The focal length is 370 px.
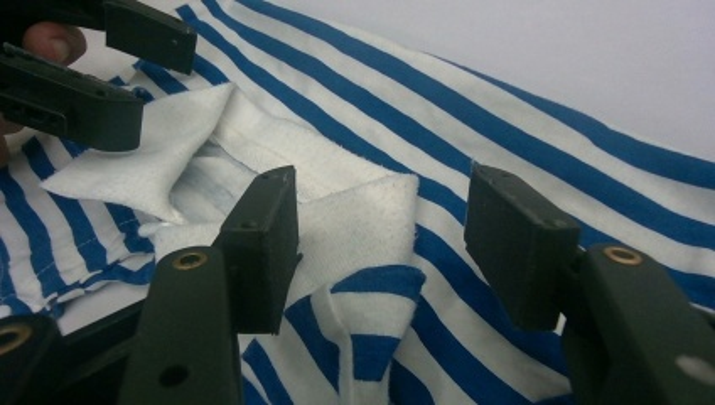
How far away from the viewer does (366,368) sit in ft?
0.302

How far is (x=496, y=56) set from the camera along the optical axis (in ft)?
0.554

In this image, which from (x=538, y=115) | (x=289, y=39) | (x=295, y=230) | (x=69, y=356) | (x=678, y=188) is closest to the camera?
(x=69, y=356)

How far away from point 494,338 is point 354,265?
0.154 ft

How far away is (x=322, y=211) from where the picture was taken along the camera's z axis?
0.393 ft

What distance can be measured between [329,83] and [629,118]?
0.127 meters

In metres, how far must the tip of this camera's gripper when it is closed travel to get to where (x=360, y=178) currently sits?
0.034

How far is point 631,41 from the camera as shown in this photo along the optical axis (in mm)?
158

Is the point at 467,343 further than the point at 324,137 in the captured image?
No

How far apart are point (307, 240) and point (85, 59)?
0.787ft

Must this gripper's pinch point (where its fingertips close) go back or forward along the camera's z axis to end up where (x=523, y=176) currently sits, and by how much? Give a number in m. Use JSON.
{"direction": "forward", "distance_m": 0.022}

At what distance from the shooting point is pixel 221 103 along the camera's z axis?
16.8cm

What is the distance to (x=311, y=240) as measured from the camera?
11.9cm

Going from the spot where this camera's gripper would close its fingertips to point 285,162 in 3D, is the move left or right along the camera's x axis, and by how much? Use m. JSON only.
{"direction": "left", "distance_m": 0.039}

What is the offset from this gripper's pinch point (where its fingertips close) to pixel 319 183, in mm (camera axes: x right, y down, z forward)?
(-23, -14, 30)

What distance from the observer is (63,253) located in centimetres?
16.0

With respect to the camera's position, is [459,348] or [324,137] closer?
[459,348]

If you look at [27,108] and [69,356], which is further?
[27,108]

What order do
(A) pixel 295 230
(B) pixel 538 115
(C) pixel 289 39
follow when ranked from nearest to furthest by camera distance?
(A) pixel 295 230, (B) pixel 538 115, (C) pixel 289 39

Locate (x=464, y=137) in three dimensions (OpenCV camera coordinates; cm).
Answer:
(4.3, -2.6, 14.7)

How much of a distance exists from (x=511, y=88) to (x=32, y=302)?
0.703 feet

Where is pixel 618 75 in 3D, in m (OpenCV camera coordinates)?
(0.108, -0.052, 0.150)

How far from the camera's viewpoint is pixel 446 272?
0.399ft

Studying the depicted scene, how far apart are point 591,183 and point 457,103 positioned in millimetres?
60

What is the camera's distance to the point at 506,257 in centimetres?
8.3

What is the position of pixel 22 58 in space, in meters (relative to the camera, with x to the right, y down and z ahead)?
(-0.109, -0.047, 0.119)

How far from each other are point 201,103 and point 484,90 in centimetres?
12.5
